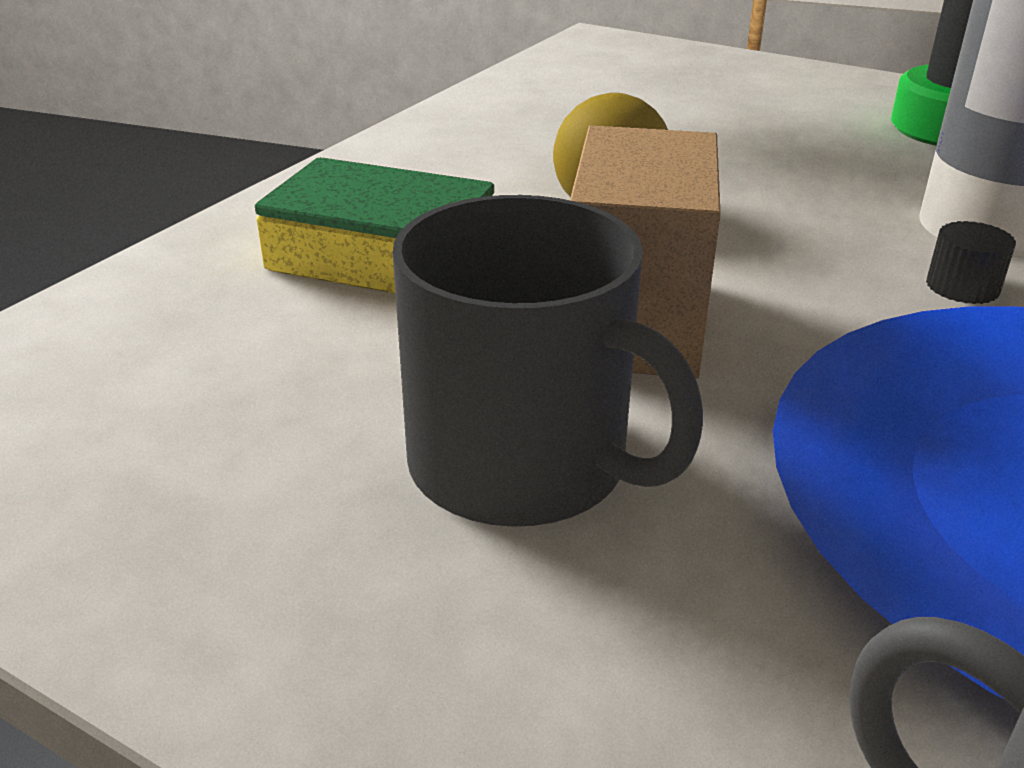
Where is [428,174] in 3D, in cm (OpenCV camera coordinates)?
(-4.4, -11.0, 53.2)

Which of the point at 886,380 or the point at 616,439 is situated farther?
the point at 886,380

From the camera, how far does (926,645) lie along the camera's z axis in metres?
0.22

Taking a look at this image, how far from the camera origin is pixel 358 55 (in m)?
2.98

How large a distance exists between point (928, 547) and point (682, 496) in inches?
3.38

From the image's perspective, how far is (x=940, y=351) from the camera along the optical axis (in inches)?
17.27

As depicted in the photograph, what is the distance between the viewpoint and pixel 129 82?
10.761 feet

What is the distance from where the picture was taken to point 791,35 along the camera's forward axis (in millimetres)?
2576

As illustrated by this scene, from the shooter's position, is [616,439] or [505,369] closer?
[505,369]

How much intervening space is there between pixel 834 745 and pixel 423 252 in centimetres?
21.2

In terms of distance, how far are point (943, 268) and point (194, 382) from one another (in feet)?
1.18

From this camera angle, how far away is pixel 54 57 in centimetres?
331.8

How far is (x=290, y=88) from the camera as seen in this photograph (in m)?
3.11

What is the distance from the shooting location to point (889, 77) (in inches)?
31.11

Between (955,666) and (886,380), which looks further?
(886,380)

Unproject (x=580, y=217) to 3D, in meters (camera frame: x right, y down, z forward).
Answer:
(0.025, -0.062, 0.375)

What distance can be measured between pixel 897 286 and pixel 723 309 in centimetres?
9.5
